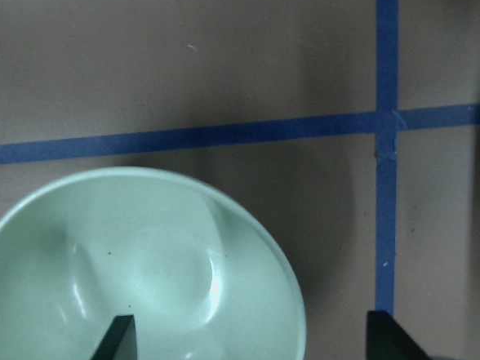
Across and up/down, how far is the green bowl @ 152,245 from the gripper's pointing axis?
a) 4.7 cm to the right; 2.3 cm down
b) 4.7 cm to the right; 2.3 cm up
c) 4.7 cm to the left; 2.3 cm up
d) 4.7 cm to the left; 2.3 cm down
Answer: c
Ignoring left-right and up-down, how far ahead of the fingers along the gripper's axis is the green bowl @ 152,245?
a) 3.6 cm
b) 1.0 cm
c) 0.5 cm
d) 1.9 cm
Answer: a
